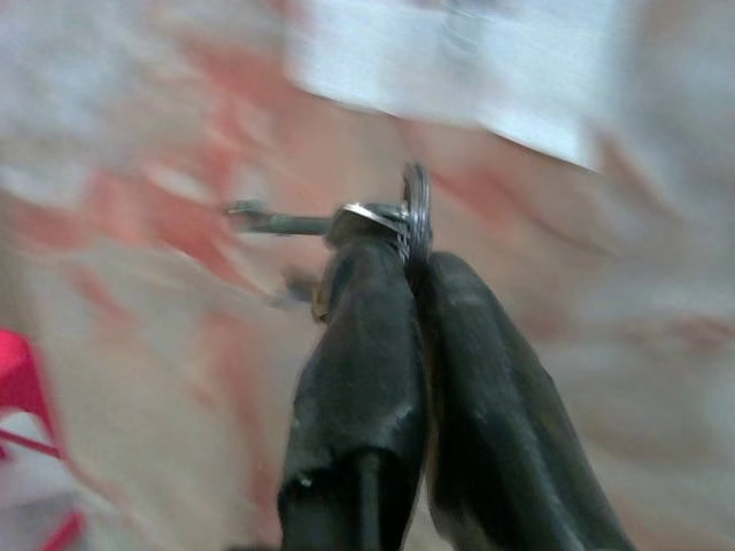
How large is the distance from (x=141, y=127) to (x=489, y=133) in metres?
0.143

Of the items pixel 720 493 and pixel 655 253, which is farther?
pixel 720 493

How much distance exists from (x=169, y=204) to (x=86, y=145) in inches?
1.74

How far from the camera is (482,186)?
173 millimetres

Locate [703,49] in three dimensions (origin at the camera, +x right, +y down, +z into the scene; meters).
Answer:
(0.105, -0.068, 0.142)

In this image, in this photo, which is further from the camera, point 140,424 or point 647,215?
point 140,424

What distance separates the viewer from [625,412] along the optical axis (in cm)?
20.0

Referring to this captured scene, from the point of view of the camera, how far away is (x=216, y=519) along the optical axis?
300mm

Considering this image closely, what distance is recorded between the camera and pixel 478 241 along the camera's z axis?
0.598 feet

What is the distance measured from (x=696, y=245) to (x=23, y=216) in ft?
0.976

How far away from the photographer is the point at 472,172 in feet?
0.563

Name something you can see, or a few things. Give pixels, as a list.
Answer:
- key ring (415, 207)

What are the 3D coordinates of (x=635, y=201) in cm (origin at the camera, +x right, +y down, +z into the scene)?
(9.7, -2.4, 16.3)

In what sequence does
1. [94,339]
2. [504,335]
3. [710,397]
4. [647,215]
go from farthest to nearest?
[94,339] > [710,397] > [647,215] > [504,335]

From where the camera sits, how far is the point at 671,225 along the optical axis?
0.537 ft

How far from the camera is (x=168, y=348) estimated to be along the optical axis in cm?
24.4

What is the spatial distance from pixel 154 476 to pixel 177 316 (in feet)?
0.437

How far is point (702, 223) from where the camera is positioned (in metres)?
0.161
